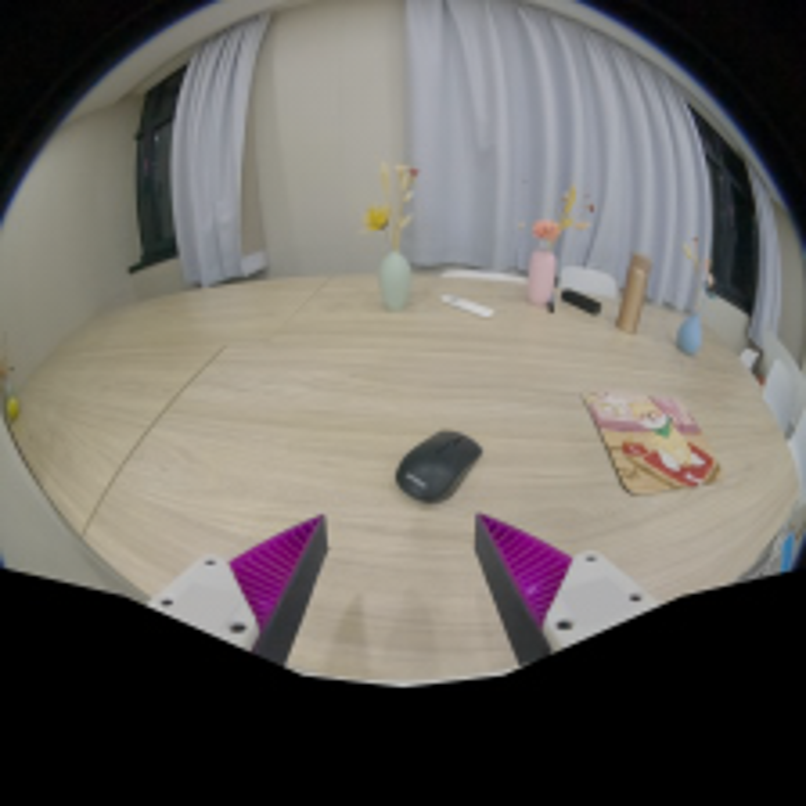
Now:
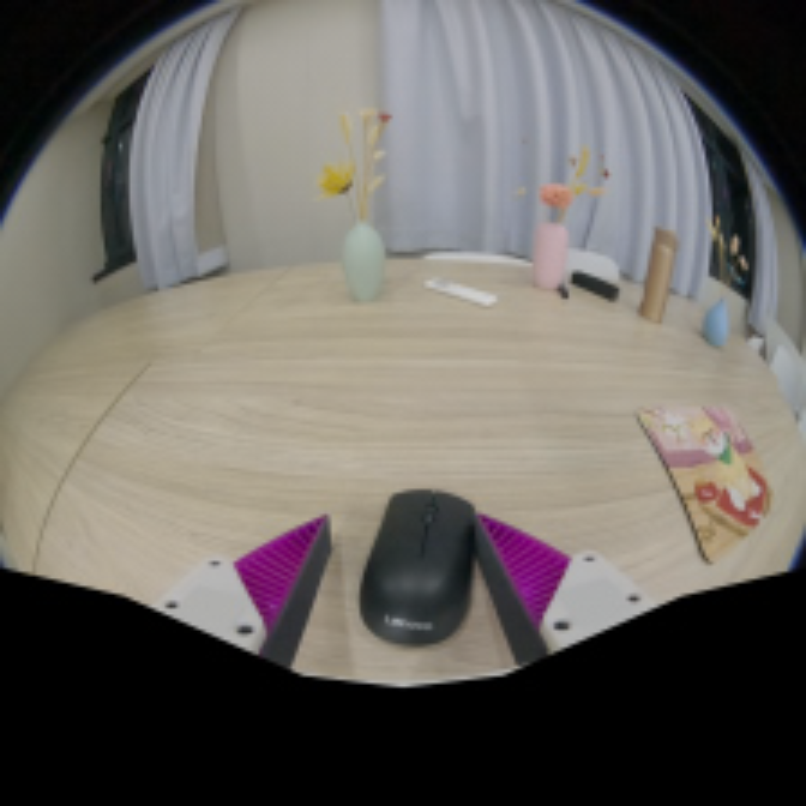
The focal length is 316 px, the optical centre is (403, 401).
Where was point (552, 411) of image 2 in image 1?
[518, 389]
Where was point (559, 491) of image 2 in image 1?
[514, 431]
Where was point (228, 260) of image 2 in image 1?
[267, 264]
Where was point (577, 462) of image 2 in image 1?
[529, 418]
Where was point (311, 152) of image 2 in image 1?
[345, 172]
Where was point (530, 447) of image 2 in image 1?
[499, 407]
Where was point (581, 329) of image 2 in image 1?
[557, 337]
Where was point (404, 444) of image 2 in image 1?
[422, 401]
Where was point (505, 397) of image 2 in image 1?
[488, 379]
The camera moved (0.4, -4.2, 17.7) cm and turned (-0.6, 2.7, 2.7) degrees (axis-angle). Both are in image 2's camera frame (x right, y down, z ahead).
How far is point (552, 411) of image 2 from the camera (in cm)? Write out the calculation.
Same point in image 1: (518, 389)
Lens distortion: too large to triangulate
Estimated depth ≈ 28.8 cm
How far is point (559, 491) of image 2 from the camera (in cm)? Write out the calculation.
Same point in image 1: (514, 431)
Lens distortion: too large to triangulate
Estimated depth ≈ 21.6 cm
